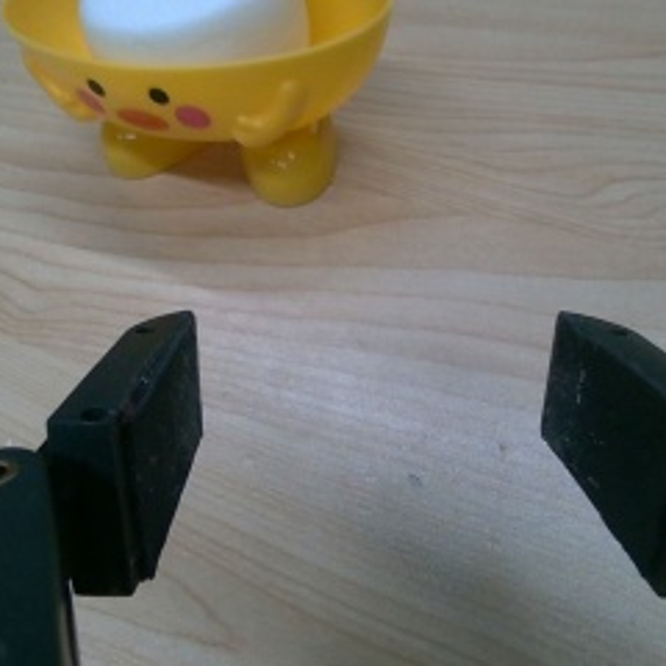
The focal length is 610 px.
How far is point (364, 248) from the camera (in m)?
0.18
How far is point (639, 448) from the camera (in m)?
0.08
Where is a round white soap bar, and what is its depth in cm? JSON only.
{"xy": [140, 31], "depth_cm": 15.6}
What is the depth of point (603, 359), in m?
0.09
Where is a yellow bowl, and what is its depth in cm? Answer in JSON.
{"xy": [256, 104], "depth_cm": 16.0}
